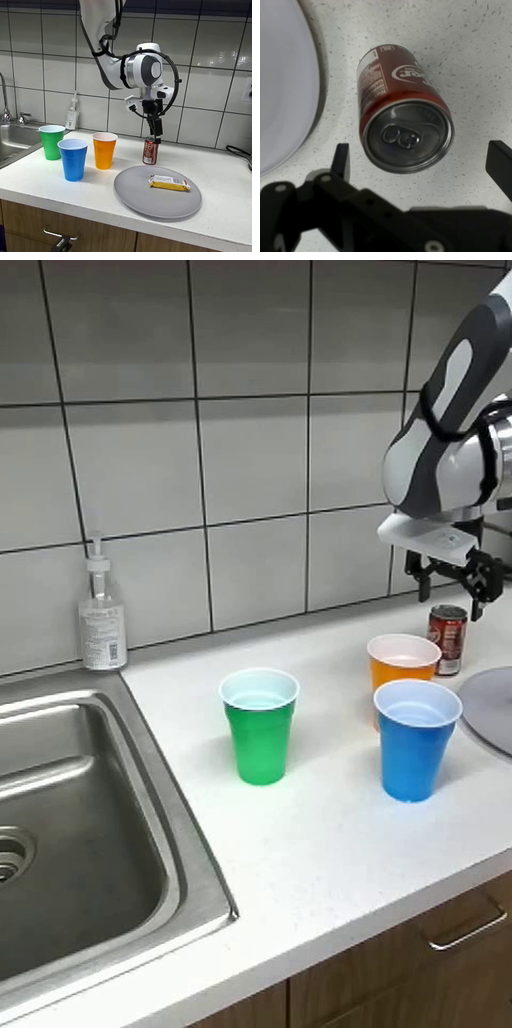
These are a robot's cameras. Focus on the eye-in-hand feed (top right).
- To grasp the red drink can seen at (394, 82), what opening width is needed?
- 4.9 centimetres
- What depth does the camera see the red drink can seen at (394, 82) at?
- 15.2 centimetres
